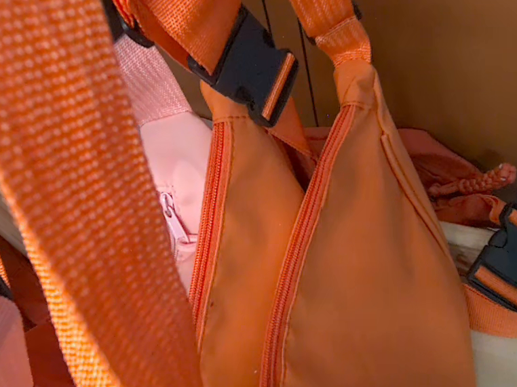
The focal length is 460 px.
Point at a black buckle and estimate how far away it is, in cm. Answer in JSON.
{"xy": [251, 70], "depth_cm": 24.0}
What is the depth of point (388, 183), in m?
0.296
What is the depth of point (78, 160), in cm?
6.6
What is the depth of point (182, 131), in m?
0.277
